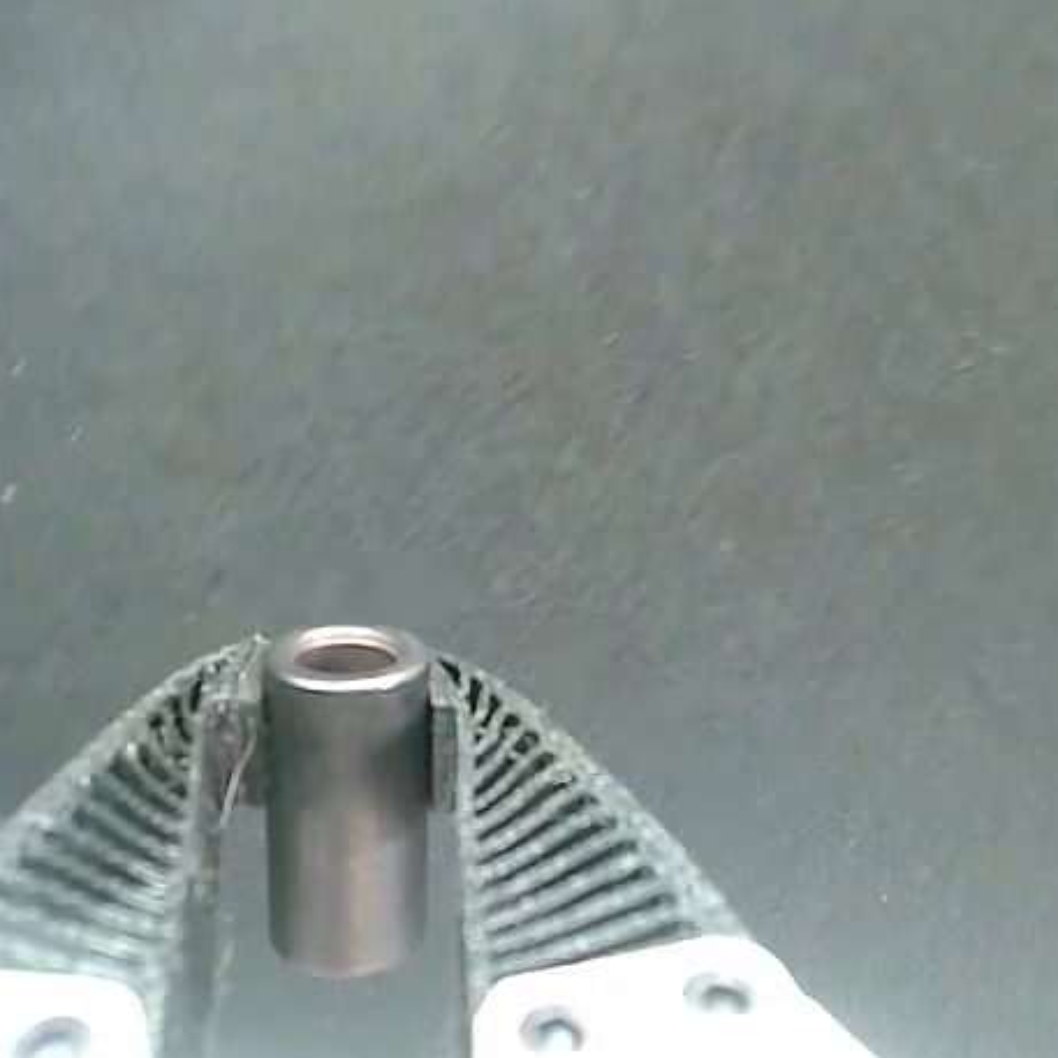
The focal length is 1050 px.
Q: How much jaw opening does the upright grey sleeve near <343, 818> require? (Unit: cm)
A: 2.0 cm wide.
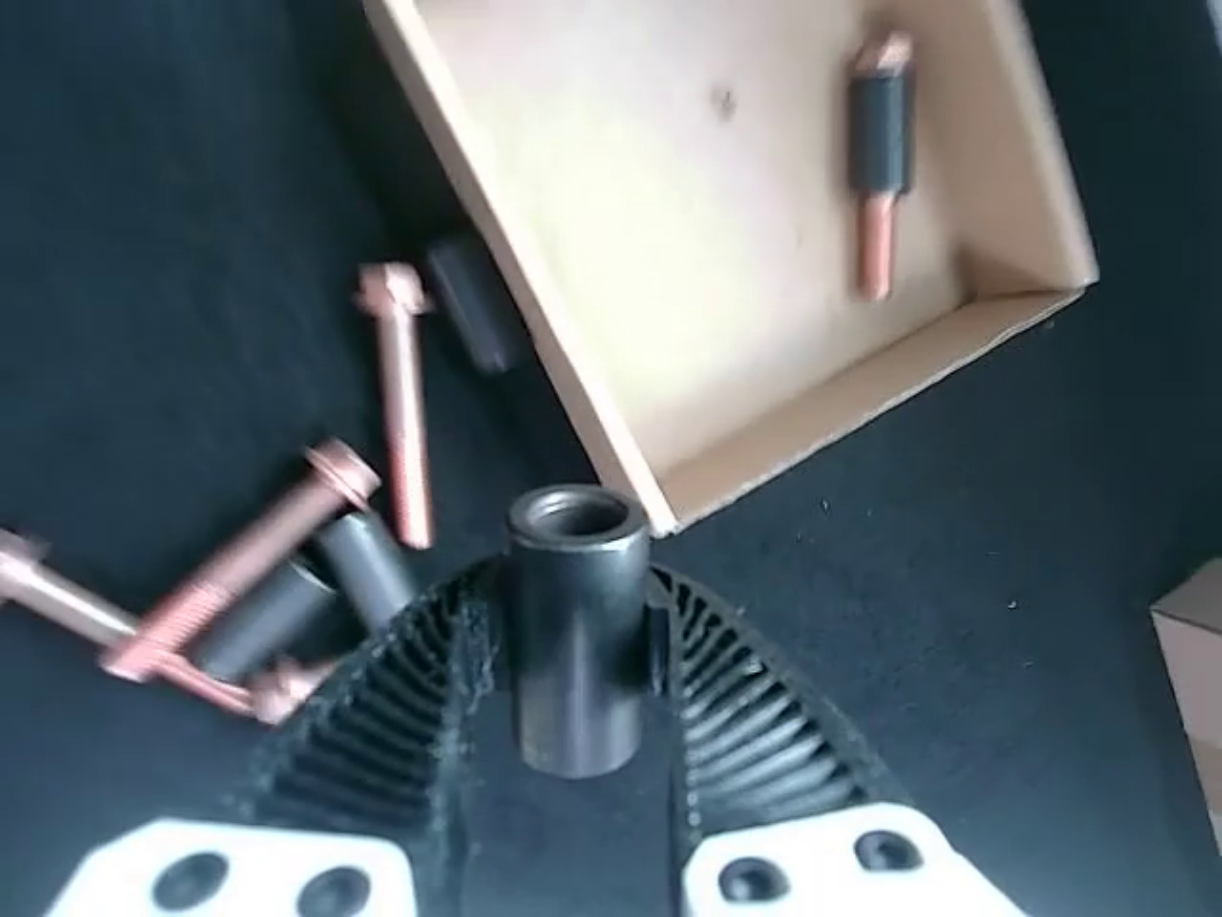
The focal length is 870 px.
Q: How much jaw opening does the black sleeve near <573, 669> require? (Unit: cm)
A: 1.9 cm wide.
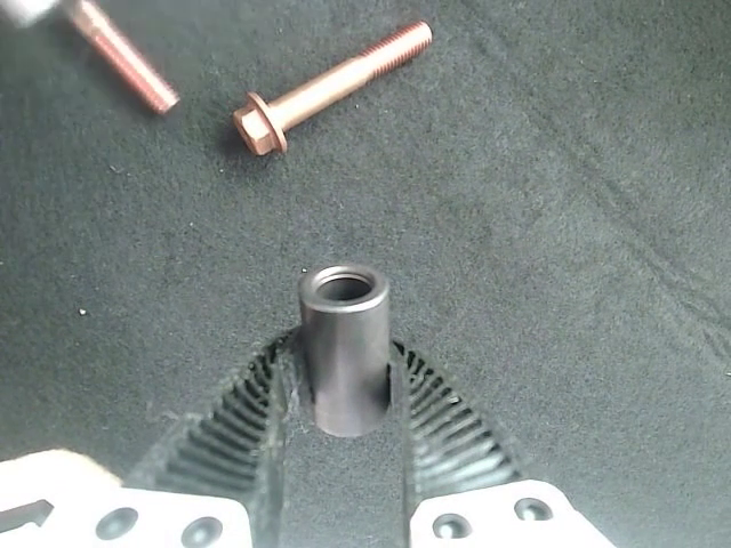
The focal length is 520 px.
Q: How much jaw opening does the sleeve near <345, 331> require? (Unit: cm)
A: 1.9 cm wide.
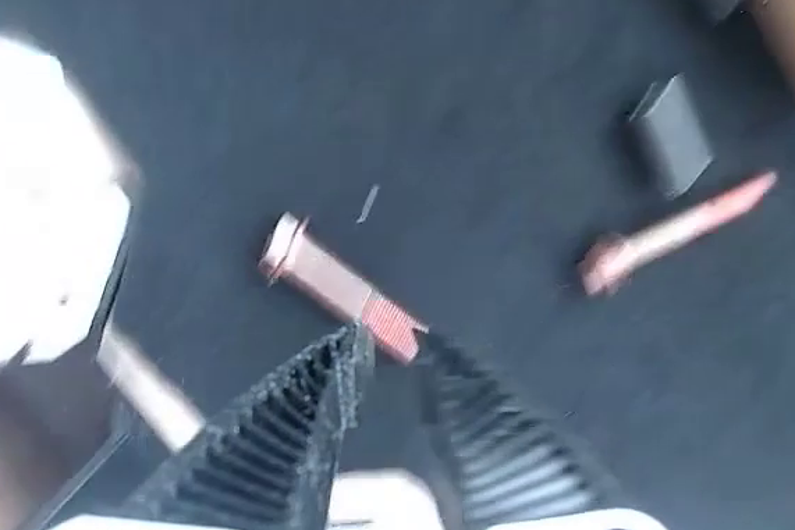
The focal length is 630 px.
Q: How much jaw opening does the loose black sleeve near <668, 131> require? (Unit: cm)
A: 2.4 cm wide.
